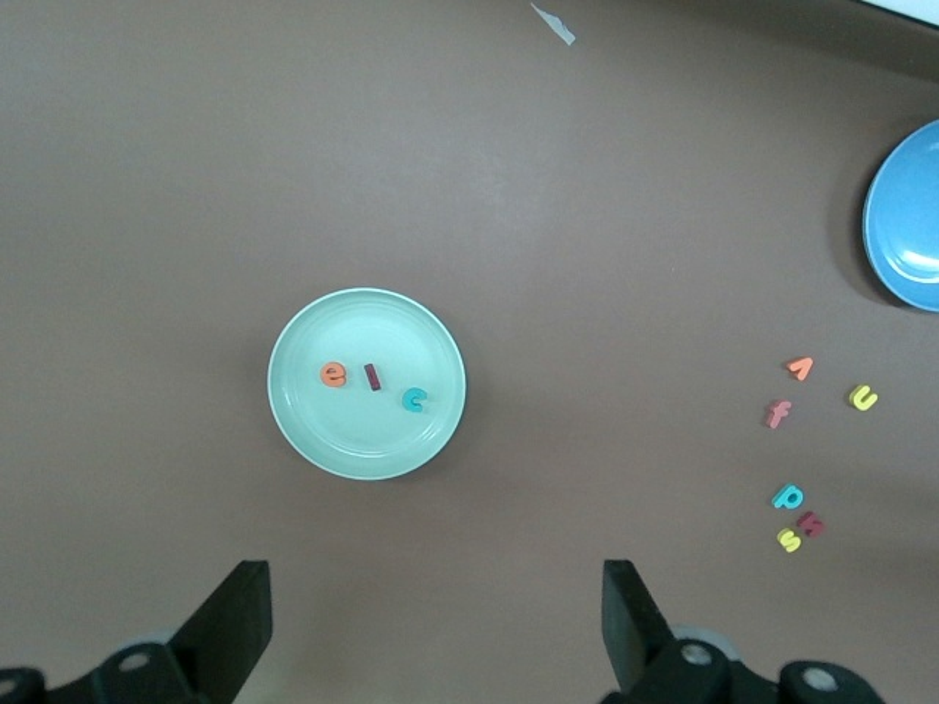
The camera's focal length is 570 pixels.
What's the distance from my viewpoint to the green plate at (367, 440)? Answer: 60 cm
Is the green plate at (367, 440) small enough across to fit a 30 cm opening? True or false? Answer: True
